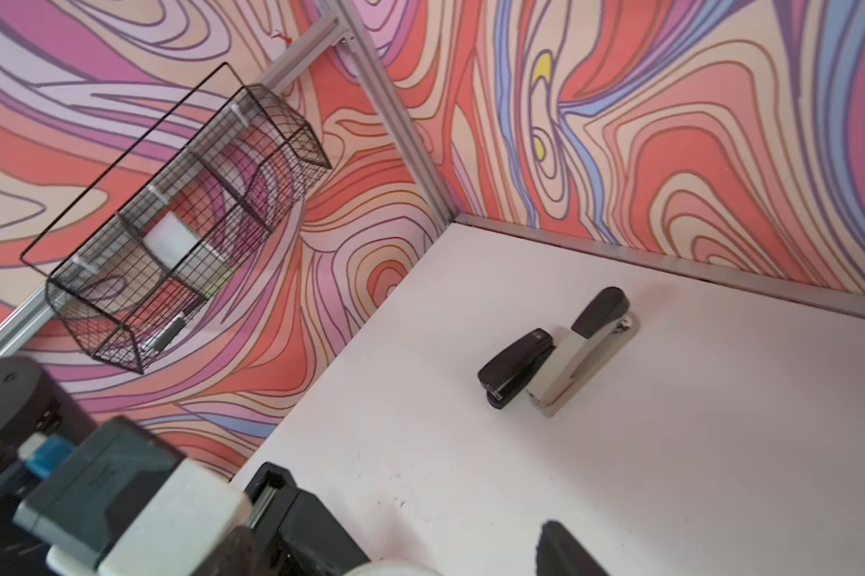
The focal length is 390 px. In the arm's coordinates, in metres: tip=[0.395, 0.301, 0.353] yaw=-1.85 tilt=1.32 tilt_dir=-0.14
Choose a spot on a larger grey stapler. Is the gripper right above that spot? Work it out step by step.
Larger grey stapler: pixel (603, 330)
Going straight down, the gripper lands at: (438, 571)
Gap right in the picture ≈ 0.100 m
Gap up in the picture ≈ 0.283 m
Picture right, in the arm's axes = (cos(yaw), sin(yaw)) = (cos(-1.85), sin(-1.85)) = (-0.276, -0.961)
Picture up, in the arm's axes = (-sin(yaw), cos(yaw)) = (0.961, -0.276)
Move = gap right × picture right + gap up × picture up = 0.100 × (-0.276, -0.961) + 0.283 × (0.961, -0.276) = (0.244, -0.174) m
New position = tip + move = (0.395, 0.301) + (0.244, -0.174) = (0.639, 0.127) m
Length of the move = √(0.244² + (-0.174)²) = 0.300 m
Lined up (within 0.02 m)? 0.300 ≥ 0.02, so no
